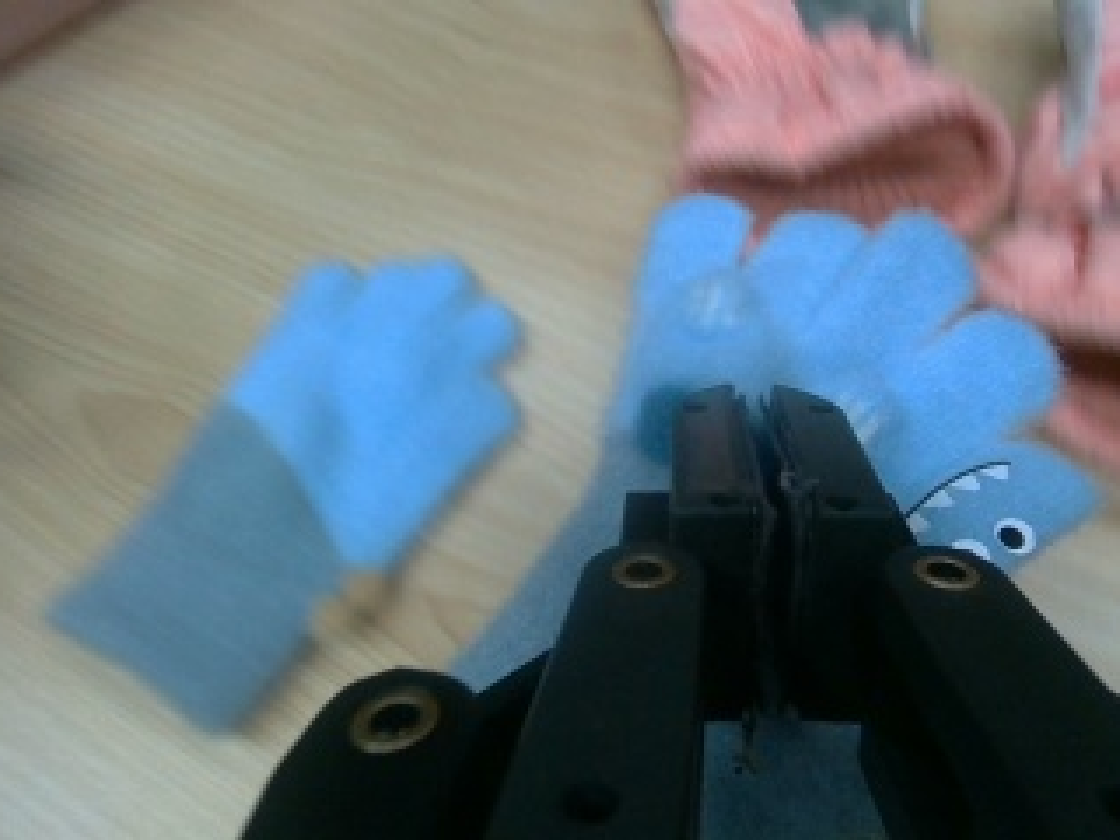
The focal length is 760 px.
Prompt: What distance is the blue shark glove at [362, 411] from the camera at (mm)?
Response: Around 203 millimetres.

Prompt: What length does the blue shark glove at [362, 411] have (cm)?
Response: Around 13.1 centimetres.

